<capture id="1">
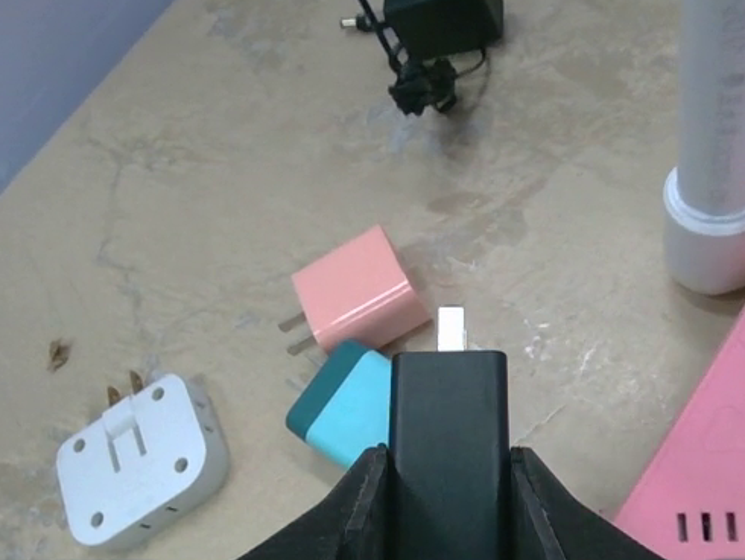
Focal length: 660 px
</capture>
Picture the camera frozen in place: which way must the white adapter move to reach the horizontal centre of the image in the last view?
right
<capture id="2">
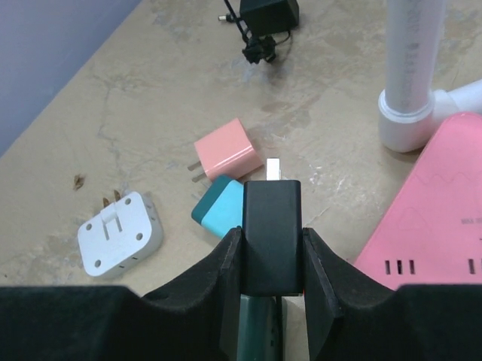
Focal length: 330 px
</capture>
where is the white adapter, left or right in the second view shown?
left
